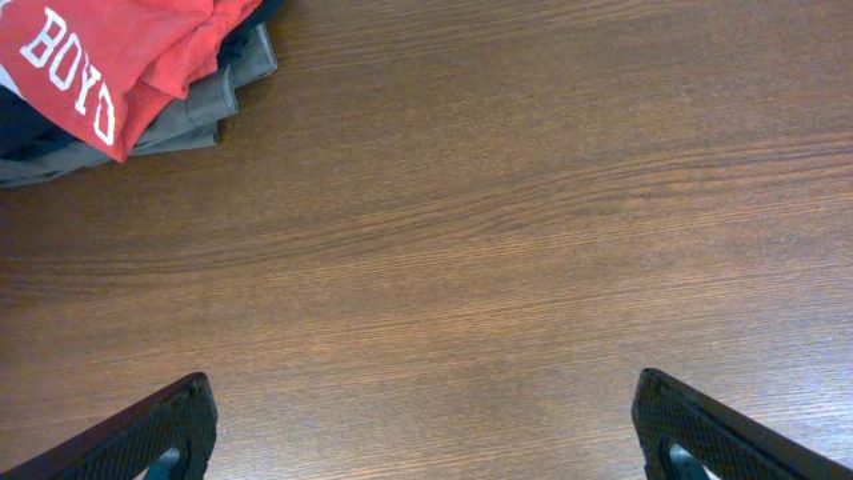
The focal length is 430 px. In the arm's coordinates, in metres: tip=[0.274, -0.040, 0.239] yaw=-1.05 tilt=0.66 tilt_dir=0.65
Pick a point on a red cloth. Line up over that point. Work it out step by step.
Red cloth: pixel (143, 42)
Going straight down, the gripper lands at: (455, 346)
Error right in the picture ≈ -0.230 m
Error up in the picture ≈ 0.220 m
Picture right, in the arm's axes = (cos(yaw), sin(yaw)) = (cos(-1.05), sin(-1.05)) = (0.498, -0.867)
Picture up, in the arm's axes = (-sin(yaw), cos(yaw)) = (0.867, 0.498)
Move = error right · picture right + error up · picture up = -0.230 · (0.498, -0.867) + 0.220 · (0.867, 0.498) = (0.076, 0.309) m
Goal = tip + move = (0.274, -0.040) + (0.076, 0.309) = (0.350, 0.269) m
Length of the move = √(0.076² + 0.309²) = 0.318 m
Lined up before moving (within 0.02 m)? 0.318 ≥ 0.02, so no
